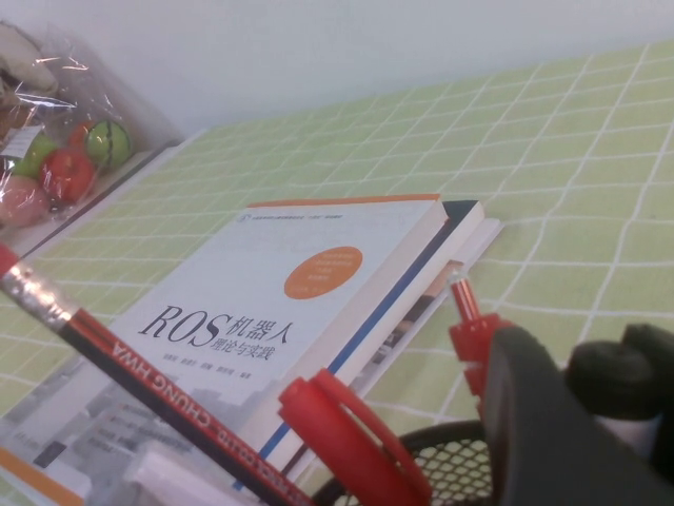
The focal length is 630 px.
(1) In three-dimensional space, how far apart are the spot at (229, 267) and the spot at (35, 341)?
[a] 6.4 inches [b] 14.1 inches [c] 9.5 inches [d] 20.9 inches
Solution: c
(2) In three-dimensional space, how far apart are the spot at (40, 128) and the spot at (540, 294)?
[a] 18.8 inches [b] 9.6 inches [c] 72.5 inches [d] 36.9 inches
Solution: d
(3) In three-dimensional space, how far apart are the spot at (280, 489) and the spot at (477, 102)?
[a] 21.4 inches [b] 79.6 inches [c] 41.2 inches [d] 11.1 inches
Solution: a
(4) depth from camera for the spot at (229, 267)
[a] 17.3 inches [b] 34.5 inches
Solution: a
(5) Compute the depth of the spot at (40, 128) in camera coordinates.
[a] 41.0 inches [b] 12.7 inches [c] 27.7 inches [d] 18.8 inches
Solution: a
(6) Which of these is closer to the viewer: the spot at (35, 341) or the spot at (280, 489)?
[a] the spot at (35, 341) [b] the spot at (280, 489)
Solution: b
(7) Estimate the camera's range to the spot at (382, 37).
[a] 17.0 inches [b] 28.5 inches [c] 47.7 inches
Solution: b
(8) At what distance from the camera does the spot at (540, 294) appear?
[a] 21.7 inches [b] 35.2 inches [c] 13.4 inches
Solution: c
